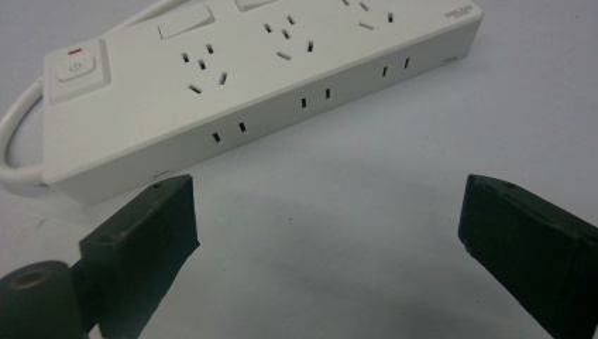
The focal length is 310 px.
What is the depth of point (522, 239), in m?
0.071
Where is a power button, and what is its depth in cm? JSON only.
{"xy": [78, 65], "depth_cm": 15.0}
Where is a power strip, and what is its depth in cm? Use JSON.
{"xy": [175, 88], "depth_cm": 14.0}
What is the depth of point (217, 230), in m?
0.130
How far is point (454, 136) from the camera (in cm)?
14.3
